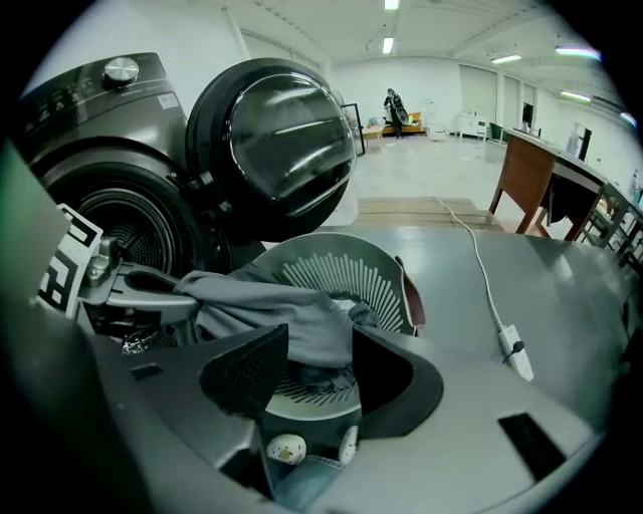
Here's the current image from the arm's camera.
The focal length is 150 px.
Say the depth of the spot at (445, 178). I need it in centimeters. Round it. 146 cm
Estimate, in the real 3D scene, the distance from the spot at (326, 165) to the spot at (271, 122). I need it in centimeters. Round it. 16 cm
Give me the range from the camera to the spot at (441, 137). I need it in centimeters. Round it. 294 cm
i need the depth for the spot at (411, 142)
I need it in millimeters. 3070 mm
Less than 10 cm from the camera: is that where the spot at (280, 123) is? Nope
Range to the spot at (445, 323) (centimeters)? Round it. 36 cm
